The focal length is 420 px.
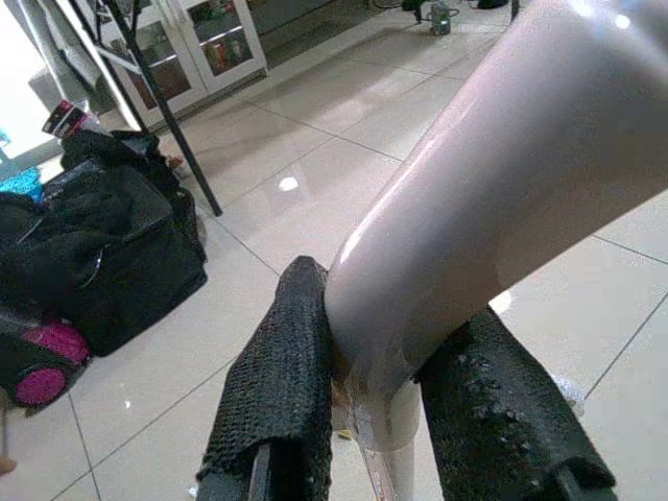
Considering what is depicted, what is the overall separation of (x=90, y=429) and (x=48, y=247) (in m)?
0.380

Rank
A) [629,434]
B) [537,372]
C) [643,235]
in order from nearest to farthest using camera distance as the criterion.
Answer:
[537,372] → [629,434] → [643,235]

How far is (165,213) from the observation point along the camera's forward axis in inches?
37.86

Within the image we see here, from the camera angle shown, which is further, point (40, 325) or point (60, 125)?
point (60, 125)

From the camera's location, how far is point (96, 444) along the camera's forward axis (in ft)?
2.765

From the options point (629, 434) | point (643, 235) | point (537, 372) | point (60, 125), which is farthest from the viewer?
point (60, 125)

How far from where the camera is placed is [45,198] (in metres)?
1.165

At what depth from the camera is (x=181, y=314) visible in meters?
1.033

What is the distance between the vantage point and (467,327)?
0.220ft

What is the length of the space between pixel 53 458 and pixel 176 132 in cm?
79.3

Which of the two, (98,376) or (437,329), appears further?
(98,376)

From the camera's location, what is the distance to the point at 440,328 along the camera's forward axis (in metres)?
0.066

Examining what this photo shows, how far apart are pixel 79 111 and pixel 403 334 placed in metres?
1.467

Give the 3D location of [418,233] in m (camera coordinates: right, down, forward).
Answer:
(0.012, -0.002, 0.060)

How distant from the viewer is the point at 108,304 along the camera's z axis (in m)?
0.937

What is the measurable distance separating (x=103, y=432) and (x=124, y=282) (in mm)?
308

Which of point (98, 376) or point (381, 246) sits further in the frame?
point (98, 376)

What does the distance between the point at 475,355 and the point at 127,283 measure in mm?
1008

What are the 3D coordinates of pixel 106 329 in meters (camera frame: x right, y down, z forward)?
(-0.523, 0.194, 0.969)

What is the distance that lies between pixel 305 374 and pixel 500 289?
0.031 m

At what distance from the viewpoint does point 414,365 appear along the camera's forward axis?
0.237 ft

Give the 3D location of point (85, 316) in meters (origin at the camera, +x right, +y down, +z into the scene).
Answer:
(-0.549, 0.158, 0.929)

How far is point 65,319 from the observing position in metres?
0.933
